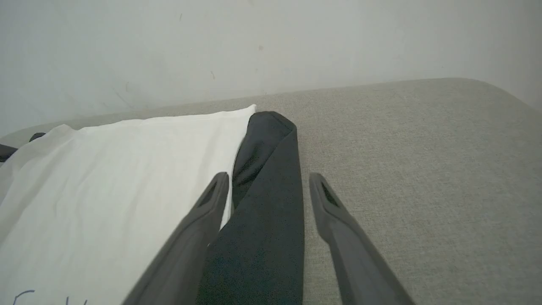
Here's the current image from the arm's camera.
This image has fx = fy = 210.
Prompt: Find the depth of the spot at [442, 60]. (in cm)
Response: Approximately 48.2 centimeters.

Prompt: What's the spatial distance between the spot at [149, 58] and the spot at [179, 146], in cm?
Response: 32.2 centimeters

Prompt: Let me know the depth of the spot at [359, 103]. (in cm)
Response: The spot at [359, 103] sits about 32.7 centimeters away.

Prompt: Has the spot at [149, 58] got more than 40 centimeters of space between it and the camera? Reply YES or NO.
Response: YES.

